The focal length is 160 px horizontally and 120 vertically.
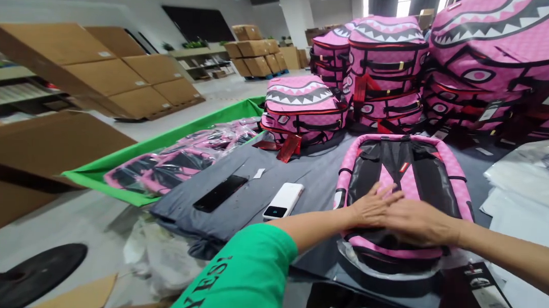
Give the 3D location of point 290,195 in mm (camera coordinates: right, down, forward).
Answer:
(51, 170, 524)

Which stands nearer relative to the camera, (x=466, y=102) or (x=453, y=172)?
(x=453, y=172)

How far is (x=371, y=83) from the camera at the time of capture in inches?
20.95

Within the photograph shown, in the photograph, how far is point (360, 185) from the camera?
42.0cm

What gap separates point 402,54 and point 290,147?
0.61 m

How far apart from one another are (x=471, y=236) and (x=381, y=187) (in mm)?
218

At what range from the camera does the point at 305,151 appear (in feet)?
2.33

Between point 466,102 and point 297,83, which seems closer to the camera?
point 466,102

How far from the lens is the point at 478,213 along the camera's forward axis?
0.25 meters

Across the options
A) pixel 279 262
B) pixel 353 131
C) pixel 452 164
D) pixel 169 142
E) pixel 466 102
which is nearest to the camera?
pixel 279 262

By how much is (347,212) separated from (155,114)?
5.24 meters

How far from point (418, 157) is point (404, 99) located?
359 mm

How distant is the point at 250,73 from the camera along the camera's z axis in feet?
19.18

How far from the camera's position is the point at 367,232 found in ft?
1.03

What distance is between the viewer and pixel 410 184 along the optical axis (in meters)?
0.32

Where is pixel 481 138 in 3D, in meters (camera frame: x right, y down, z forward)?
(0.819, -0.084, 0.381)

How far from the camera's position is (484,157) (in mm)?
344

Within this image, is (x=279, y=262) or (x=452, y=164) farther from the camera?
(x=452, y=164)

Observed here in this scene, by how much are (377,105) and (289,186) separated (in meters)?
0.56

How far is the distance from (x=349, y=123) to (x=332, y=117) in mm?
255

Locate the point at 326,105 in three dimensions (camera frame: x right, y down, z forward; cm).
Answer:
(22.8, -30.3, 71.8)

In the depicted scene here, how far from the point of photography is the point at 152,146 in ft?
6.29

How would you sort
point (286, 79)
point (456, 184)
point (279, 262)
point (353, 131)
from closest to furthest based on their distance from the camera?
point (279, 262)
point (456, 184)
point (353, 131)
point (286, 79)
